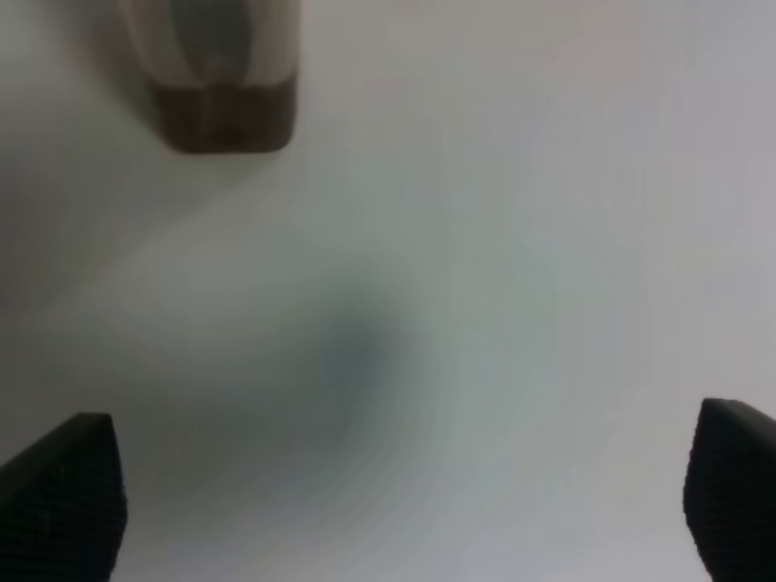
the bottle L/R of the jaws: Left.
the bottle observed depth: 0.167 meters.
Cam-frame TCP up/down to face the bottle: Up.
